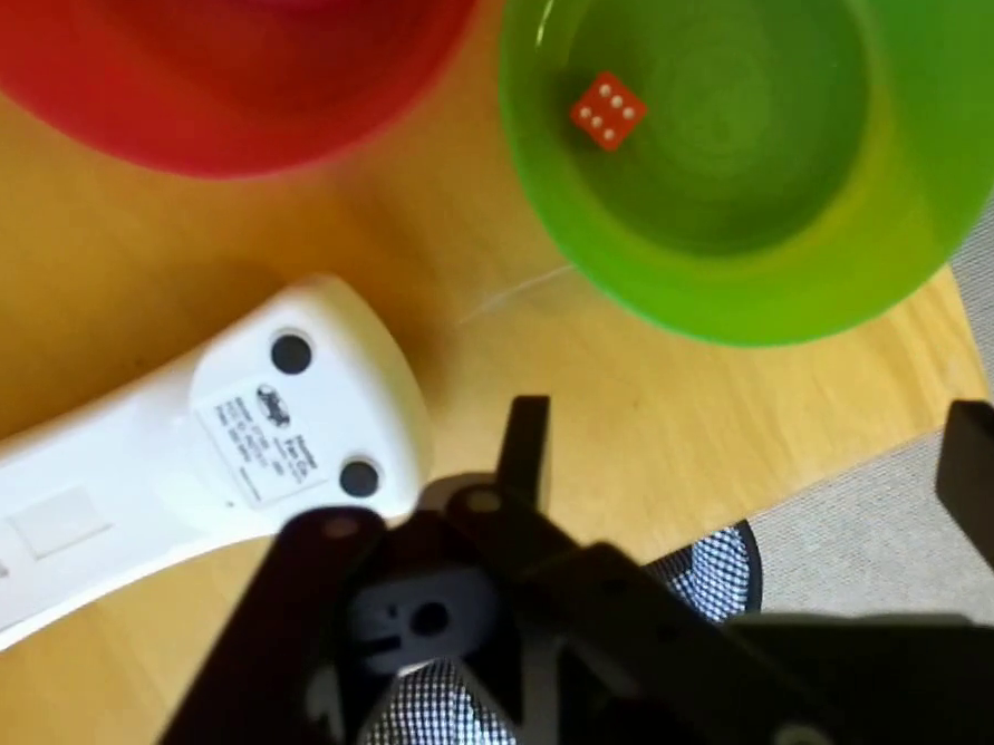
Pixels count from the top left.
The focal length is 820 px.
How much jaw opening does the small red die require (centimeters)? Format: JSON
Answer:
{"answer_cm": 1.5}
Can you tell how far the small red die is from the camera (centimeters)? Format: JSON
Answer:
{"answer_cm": 20.6}
